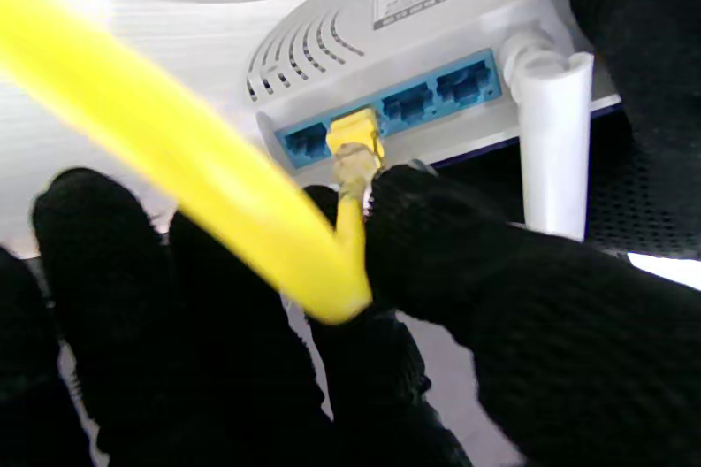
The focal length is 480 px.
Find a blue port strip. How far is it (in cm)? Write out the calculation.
Position in the image: (461, 85)
Endpoints: (382, 90), (397, 132)
Size in pixels = sqrt((397 - 382)^2 + (132 - 90)^2) = 45 px
True size: about 1.1 cm
Depth = focal length * true size / size in pixels = 480 * 1.1 / 45 = 11.7 cm
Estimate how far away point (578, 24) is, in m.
0.094
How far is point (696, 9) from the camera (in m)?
0.081
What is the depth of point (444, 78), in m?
0.111
